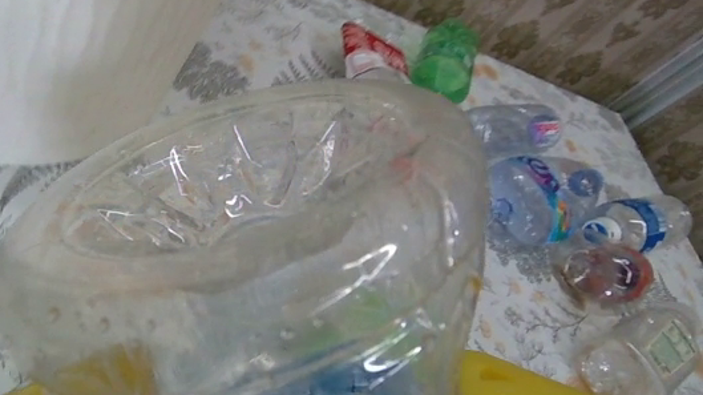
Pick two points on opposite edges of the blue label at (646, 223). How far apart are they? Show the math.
Real span ≈ 5.3 cm
Opposite edges: (634, 199), (657, 245)
Span in the image = √((657 − 634)² + (245 − 199)²) = 51 px
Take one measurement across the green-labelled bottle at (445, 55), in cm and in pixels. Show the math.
Real span ≈ 5.9 cm
Opposite edges: (421, 45), (472, 68)
Span in the image = √((472 − 421)² + (68 − 45)²) = 56 px
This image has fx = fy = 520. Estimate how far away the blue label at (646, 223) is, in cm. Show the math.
Distance = focal length × real span / span in the image = 520 × 5.3 / 51 = 54.0 cm
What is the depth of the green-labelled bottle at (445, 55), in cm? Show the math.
Distance = focal length × real span / span in the image = 520 × 5.9 / 56 = 54.8 cm
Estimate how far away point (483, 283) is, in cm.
44.7
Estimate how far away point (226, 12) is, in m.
0.481
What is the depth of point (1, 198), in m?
0.293
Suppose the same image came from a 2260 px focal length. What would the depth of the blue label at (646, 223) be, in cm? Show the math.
Distance = focal length × real span / span in the image = 2260 × 5.3 / 51 = 234.9 cm
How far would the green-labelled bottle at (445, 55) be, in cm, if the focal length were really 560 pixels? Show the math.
Distance = focal length × real span / span in the image = 560 × 5.9 / 56 = 59.0 cm
